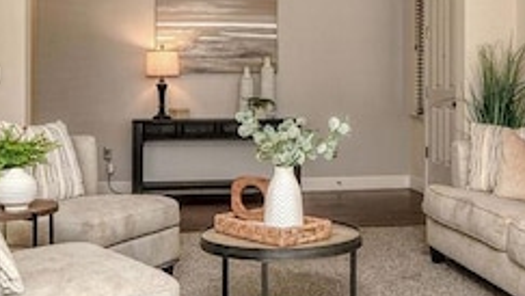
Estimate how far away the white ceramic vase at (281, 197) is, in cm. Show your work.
Edges: (284, 166), (283, 229)
Physical size ~ 26.0 cm
Apparent size = sqrt((284 - 283)**2 + (229 - 166)**2) = 63 px
Focal length ~ 790 px
Distance = focal length * physical size / apparent size = 790 * 26.0 / 63 = 326.0 cm
